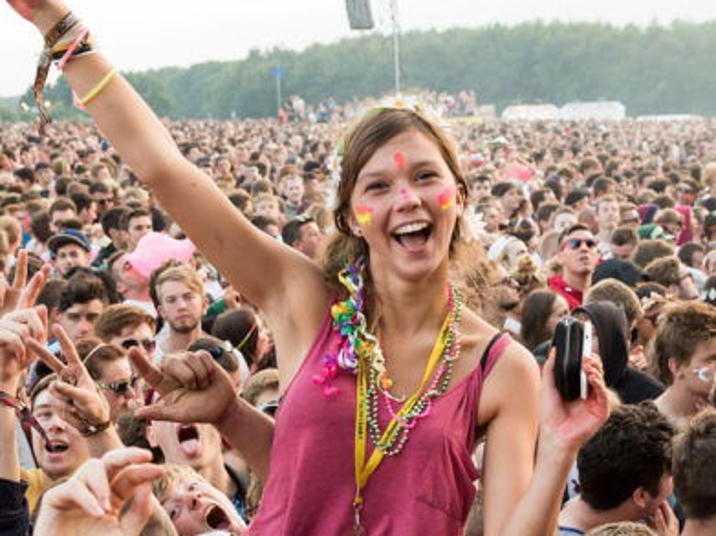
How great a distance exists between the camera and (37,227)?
1002 centimetres

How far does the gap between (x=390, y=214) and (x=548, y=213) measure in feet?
31.0

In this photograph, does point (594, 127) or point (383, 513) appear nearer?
point (383, 513)

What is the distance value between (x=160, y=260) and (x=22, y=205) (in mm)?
4272

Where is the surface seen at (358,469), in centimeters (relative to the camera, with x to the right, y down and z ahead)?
(0, 38, 207)

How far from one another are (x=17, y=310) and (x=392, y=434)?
1244 mm

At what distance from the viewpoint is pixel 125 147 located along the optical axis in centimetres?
219

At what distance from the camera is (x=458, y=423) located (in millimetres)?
2089

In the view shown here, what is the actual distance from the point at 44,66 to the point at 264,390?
248cm

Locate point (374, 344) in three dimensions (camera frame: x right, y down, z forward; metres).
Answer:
(0.03, 0.15, 2.15)

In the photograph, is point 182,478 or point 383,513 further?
point 182,478

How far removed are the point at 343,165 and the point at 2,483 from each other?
4.16ft

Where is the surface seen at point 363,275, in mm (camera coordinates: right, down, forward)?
(12, 15, 2275)

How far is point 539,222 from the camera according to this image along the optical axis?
39.4 feet

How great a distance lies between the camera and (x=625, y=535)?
9.74 ft

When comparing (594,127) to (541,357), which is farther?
(594,127)

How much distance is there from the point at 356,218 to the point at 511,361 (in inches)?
16.5

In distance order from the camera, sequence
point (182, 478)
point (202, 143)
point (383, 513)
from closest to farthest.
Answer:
point (383, 513) < point (182, 478) < point (202, 143)

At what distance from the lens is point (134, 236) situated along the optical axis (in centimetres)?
914

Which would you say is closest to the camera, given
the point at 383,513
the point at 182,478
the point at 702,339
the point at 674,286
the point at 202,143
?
the point at 383,513

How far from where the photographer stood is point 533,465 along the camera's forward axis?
83.7 inches

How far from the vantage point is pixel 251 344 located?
6.16 m

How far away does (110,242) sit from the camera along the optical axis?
33.5ft
